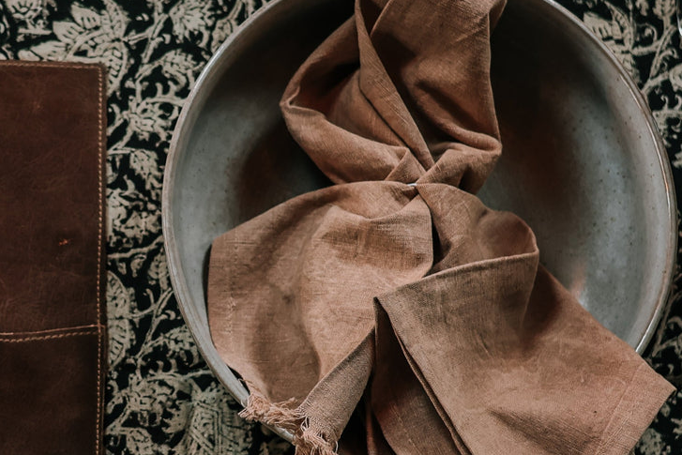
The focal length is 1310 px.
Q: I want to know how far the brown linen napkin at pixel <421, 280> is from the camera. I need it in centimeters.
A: 57 centimeters
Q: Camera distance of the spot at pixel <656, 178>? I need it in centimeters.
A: 63 centimeters
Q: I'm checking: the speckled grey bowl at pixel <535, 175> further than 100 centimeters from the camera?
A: no
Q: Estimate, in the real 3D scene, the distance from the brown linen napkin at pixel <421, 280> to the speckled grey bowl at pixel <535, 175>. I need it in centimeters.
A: 12 centimeters
